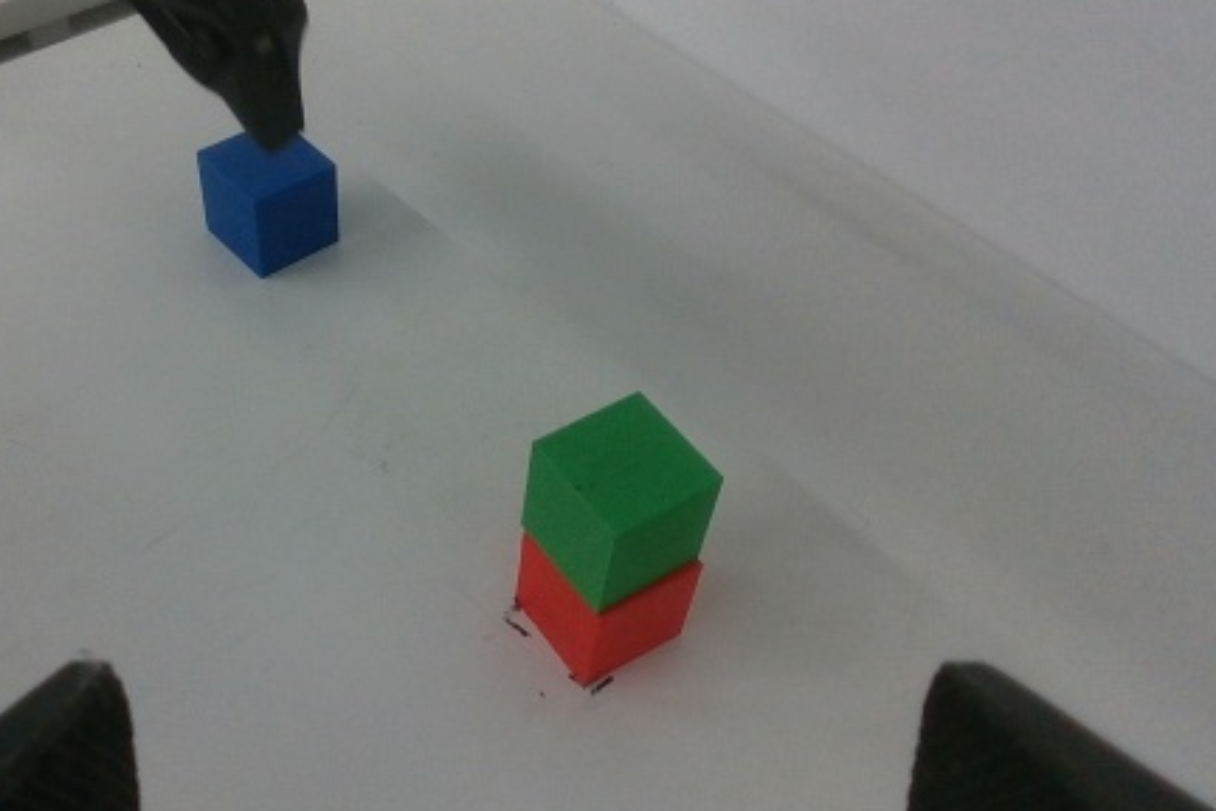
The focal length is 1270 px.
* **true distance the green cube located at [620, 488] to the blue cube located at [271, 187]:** 26.4 cm.
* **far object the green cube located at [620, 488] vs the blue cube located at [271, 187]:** The blue cube.
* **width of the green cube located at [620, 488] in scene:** 6.5 cm.
